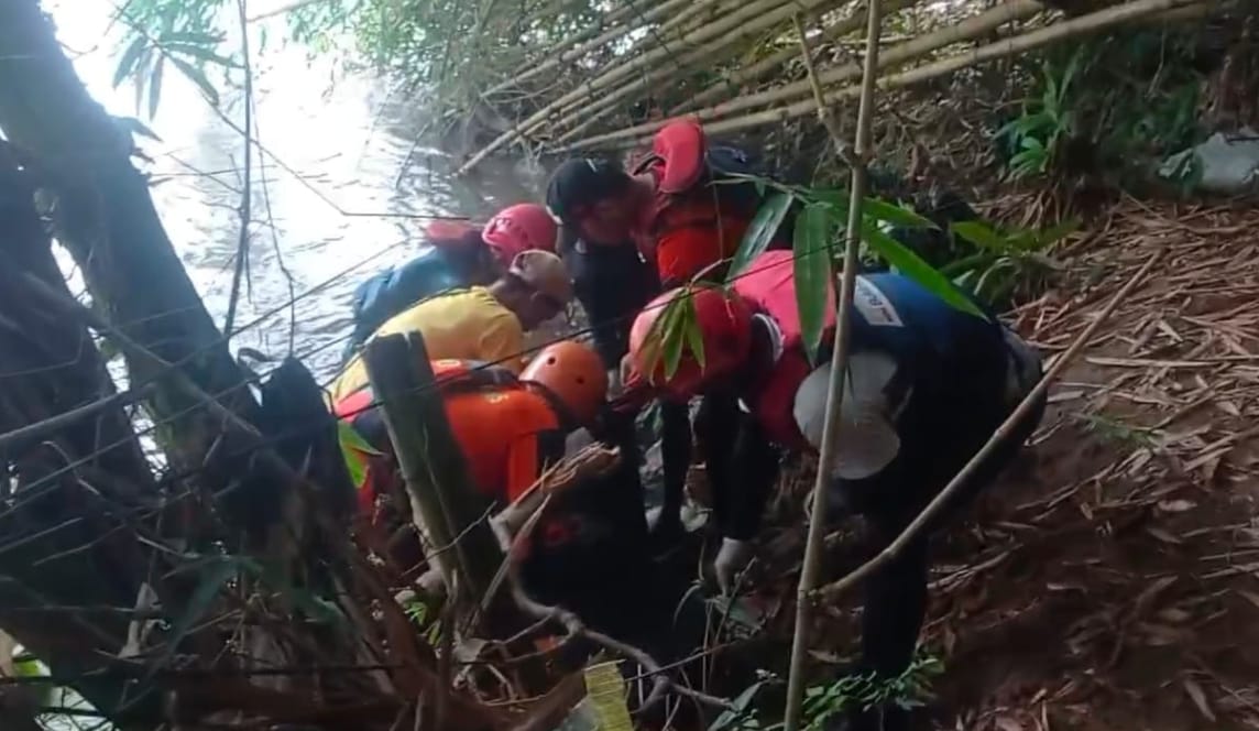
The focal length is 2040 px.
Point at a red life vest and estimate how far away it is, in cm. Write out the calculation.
Pixel: (795, 359)
Endpoints: (775, 251), (789, 447)
Size in the image = √((789 − 775)² + (447 − 251)²) = 196 px
Physical size ≈ 41.5 cm
Depth = focal length × physical size / size in the image = 2040 × 41.5 / 196 = 431.9 cm
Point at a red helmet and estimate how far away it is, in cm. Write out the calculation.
Pixel: (713, 334)
Endpoints: (630, 377), (752, 313)
Size in the image = √((752 − 630)² + (377 − 313)²) = 138 px
Physical size ≈ 28.6 cm
Depth = focal length × physical size / size in the image = 2040 × 28.6 / 138 = 422.8 cm
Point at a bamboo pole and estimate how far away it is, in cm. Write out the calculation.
Pixel: (991, 442)
Endpoints: (832, 598), (1162, 252)
Size in the image = √((1162 − 832)² + (598 − 252)²) = 478 px
Physical size ≈ 67.5 cm
Depth = focal length × physical size / size in the image = 2040 × 67.5 / 478 = 288.1 cm
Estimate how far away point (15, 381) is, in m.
2.689
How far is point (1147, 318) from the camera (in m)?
5.238
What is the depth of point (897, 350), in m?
3.999
